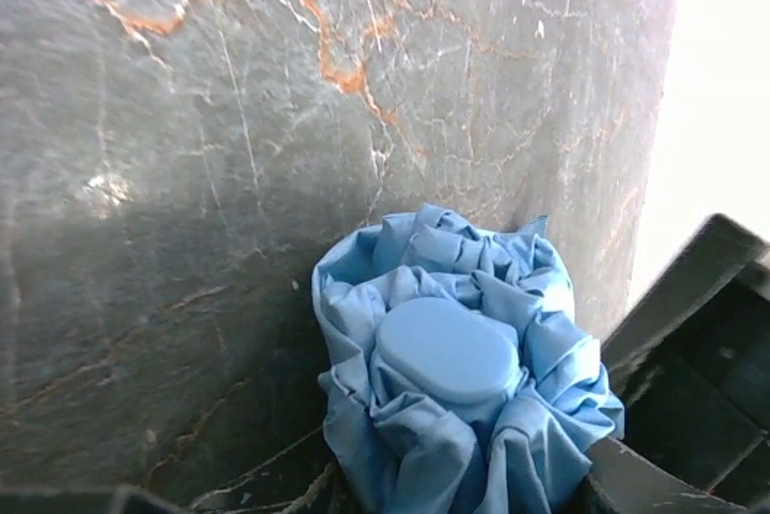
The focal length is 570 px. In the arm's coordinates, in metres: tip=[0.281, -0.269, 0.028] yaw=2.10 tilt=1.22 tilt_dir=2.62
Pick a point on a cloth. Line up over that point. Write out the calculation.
Cloth: at (457, 495)
Where the gripper would land: (383, 378)
Offset right in the image ≈ -0.064 m (as if seen from straight overhead; perspective puts the point's pixel right of the landing spot)
Offset up in the image ≈ 0.023 m (as if seen from straight overhead; perspective puts the point's pixel below the landing spot)
Image right, in the arm's axes = (cos(yaw), sin(yaw)) = (cos(2.10), sin(2.10)) = (-0.505, 0.863)
Image up, in the arm's axes = (-sin(yaw), cos(yaw)) = (-0.863, -0.505)
Move = offset right · image right + offset up · image up = -0.064 · (-0.505, 0.863) + 0.023 · (-0.863, -0.505) = (0.012, -0.067) m
Goal = tip + move = (0.281, -0.269) + (0.012, -0.067) = (0.293, -0.336) m
Distance to move = √(0.012² + (-0.067)²) = 0.068 m
Already lined up (within 0.02 m)? 0.068 ≥ 0.02, so no
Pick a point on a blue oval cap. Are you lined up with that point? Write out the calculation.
Blue oval cap: at (457, 357)
Where the gripper would land: (383, 378)
Offset right in the image ≈ -0.055 m (as if seen from straight overhead; perspective puts the point's pixel right of the landing spot)
Offset up in the image ≈ 0.039 m
Image right, in the arm's axes = (cos(yaw), sin(yaw)) = (cos(2.10), sin(2.10)) = (-0.505, 0.863)
Image up, in the arm's axes = (-sin(yaw), cos(yaw)) = (-0.863, -0.505)
Move = offset right · image right + offset up · image up = -0.055 · (-0.505, 0.863) + 0.039 · (-0.863, -0.505) = (-0.006, -0.067) m
Goal = tip + move = (0.281, -0.269) + (-0.006, -0.067) = (0.275, -0.336) m
Distance to move = √((-0.006)² + (-0.067)²) = 0.067 m
Lined up (within 0.02 m)? 0.067 ≥ 0.02, so no
